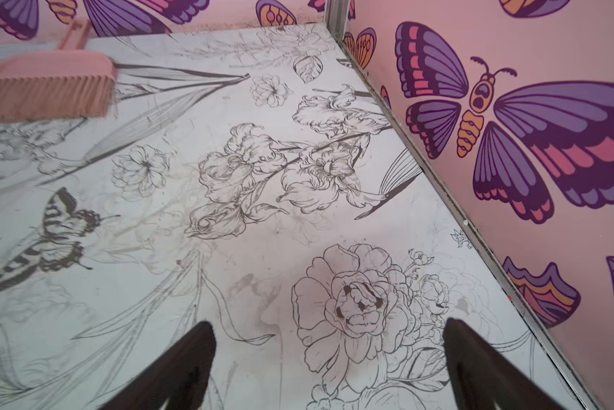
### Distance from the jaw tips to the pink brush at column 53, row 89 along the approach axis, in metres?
0.234 m.

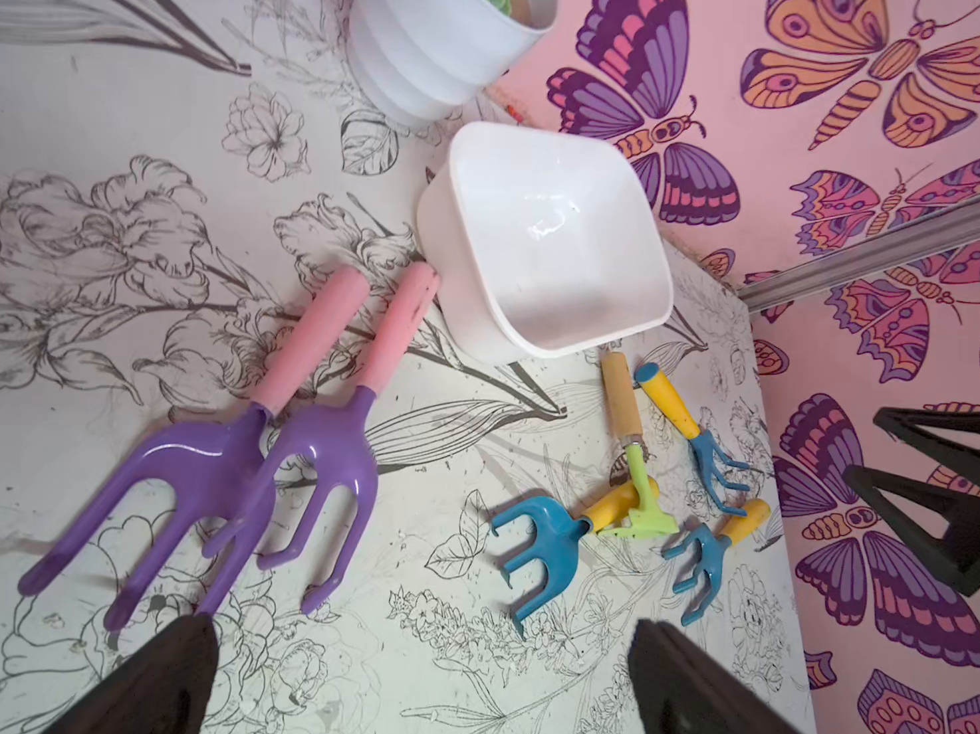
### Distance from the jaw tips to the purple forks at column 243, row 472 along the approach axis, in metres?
0.124 m.

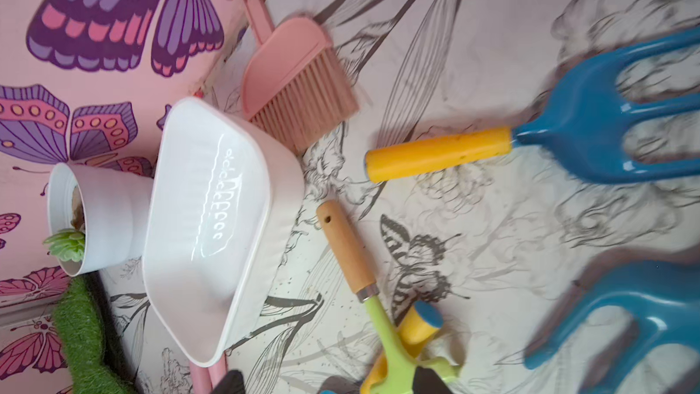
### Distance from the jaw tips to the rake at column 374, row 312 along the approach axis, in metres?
0.119 m.

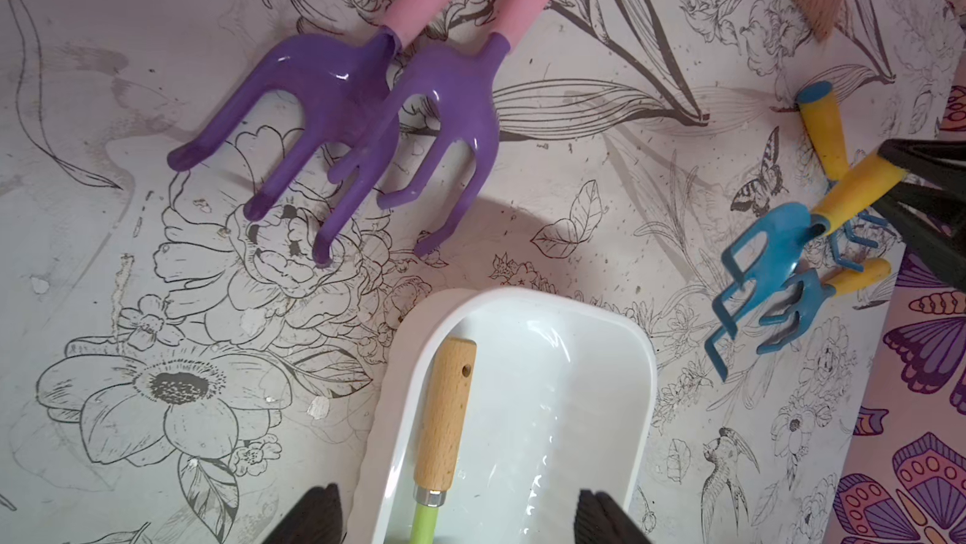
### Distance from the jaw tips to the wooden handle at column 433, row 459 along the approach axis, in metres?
0.100 m.

